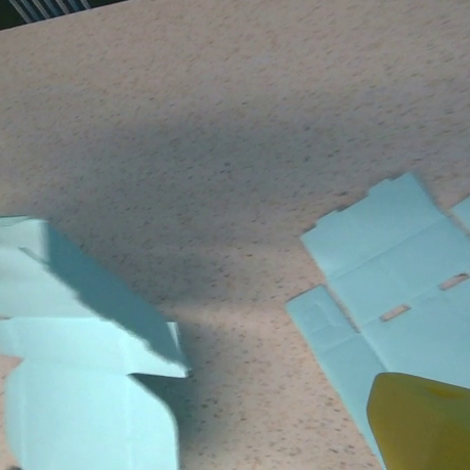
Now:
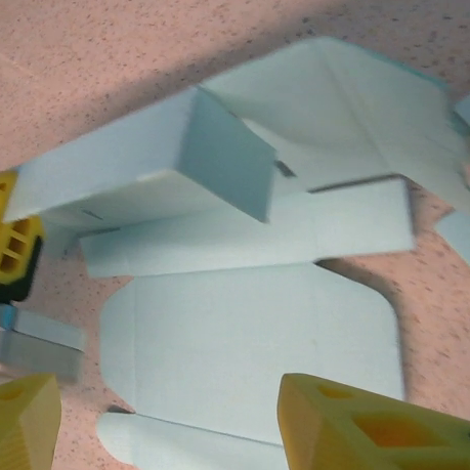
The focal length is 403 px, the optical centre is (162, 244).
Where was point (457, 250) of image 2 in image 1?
[295, 322]
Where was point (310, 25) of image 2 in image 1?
[229, 168]
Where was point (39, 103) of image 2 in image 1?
[21, 169]
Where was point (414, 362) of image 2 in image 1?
[264, 392]
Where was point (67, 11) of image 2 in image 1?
[59, 108]
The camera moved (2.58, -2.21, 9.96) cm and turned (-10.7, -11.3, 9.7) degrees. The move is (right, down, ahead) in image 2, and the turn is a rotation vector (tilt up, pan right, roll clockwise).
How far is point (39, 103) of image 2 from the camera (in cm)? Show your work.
Match in image 1: (21, 169)
Lens distortion: small
With the camera's turn undone = (21, 169) rotated by (10.7, 11.3, -9.7) degrees = (84, 112)
Shift in x = 84 - 39 = 45 px
Pixels from centre = 84 - 162 = -78 px
Depth = (focal length * move right - pixels from centre * move ahead) / shift = (403 * 2.58 - (-78) * 9.96) / 45 = (1039.74 - (-776.88)) / 45 = 1816.62 / 45 = 40.4 cm
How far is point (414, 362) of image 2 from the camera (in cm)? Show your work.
Match in image 1: (264, 392)
Lens distortion: small
With the camera's turn undone = (264, 392) rotated by (10.7, 11.3, -9.7) degrees = (365, 293)
Shift in y = 293 - 362 = -69 px
Pixels from centre = 293 - 244 = 49 px
Depth = (focal length * move down - pixels from centre * move ahead) / shift = (403 * (-2.21) - 49 * 9.96) / (-69) = (-890.63 - 488.04) / (-69) = -1378.67 / (-69) = 20.0 cm
